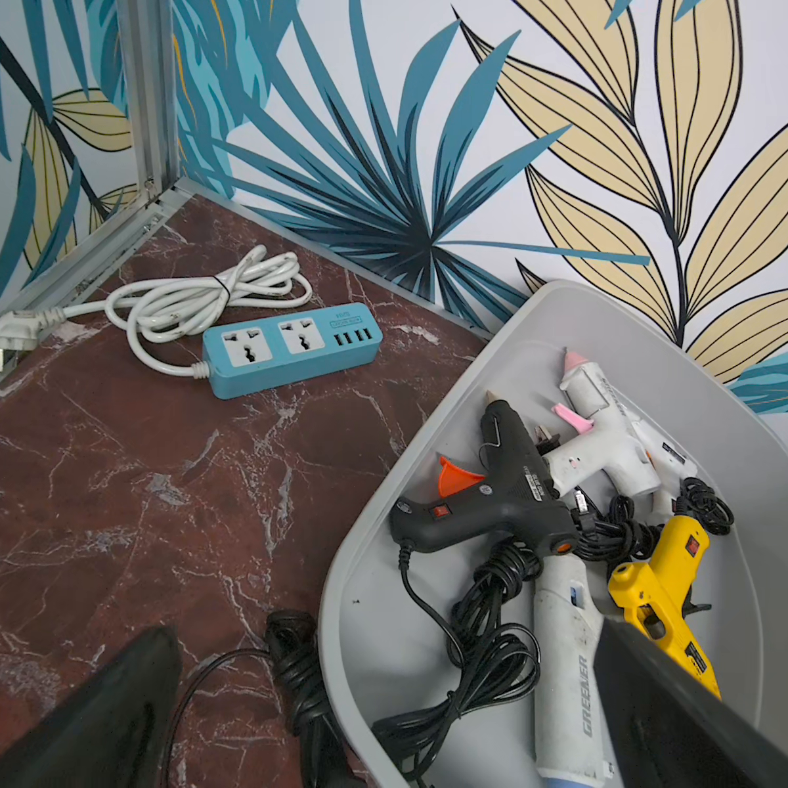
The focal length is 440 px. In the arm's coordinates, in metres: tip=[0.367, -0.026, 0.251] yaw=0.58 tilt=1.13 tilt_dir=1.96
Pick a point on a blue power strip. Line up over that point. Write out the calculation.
Blue power strip: at (294, 349)
Spot straight below the gripper: (245, 702)
Offset right in the image ≈ -0.006 m (measured parallel to the ground, though from here the point appears right of the landing spot)
Offset up in the image ≈ 0.239 m
Image right, in the arm's axes = (cos(yaw), sin(yaw)) = (cos(0.58), sin(0.58)) = (0.836, 0.548)
Image up, in the arm's axes = (-sin(yaw), cos(yaw)) = (-0.548, 0.836)
Move = offset right × image right + offset up × image up = -0.006 × (0.836, 0.548) + 0.239 × (-0.548, 0.836) = (-0.136, 0.197) m
New position = tip + move = (0.367, -0.026) + (-0.136, 0.197) = (0.231, 0.171) m
Distance to move = √((-0.136)² + 0.197²) = 0.239 m
Already lined up (within 0.02 m)? 0.239 ≥ 0.02, so no
